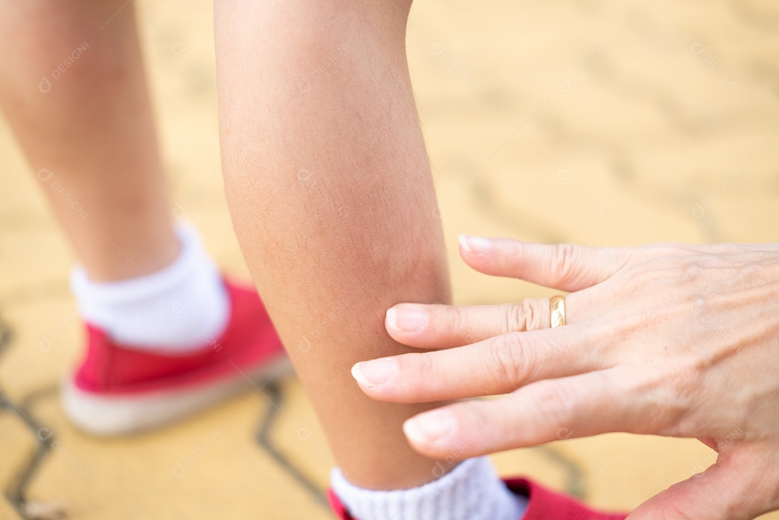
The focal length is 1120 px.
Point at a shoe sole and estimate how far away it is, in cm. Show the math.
Location: (156, 402)
Edges: (69, 418), (291, 371)
Span in the image = sqrt((291 - 69)^2 + (418 - 371)^2) = 227 px
True span ≈ 13.4 cm
Depth = focal length * true span / span in the image = 1120 * 13.4 / 227 = 66.1 cm
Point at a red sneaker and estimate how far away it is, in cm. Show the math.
Location: (172, 376)
Edges: (65, 409), (278, 336)
Span in the image = sqrt((278 - 65)^2 + (409 - 336)^2) = 225 px
True span ≈ 13.4 cm
Depth = focal length * true span / span in the image = 1120 * 13.4 / 225 = 66.7 cm
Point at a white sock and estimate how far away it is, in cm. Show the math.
Location: (161, 302)
Edges: (81, 310), (226, 295)
Span in the image = sqrt((226 - 81)^2 + (310 - 295)^2) = 146 px
True span ≈ 8.6 cm
Depth = focal length * true span / span in the image = 1120 * 8.6 / 146 = 66.0 cm
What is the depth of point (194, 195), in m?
0.885
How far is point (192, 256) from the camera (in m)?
0.669
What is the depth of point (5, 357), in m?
0.710
